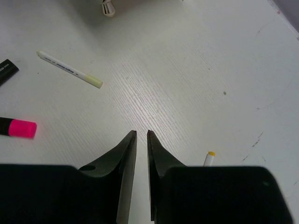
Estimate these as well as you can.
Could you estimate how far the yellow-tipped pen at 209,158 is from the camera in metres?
0.326
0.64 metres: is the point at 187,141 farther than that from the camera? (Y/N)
N
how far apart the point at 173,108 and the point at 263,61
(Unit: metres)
0.217
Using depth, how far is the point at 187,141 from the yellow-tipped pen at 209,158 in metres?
0.048
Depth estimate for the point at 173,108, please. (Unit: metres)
0.334
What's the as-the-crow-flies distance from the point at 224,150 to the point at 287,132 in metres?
0.139
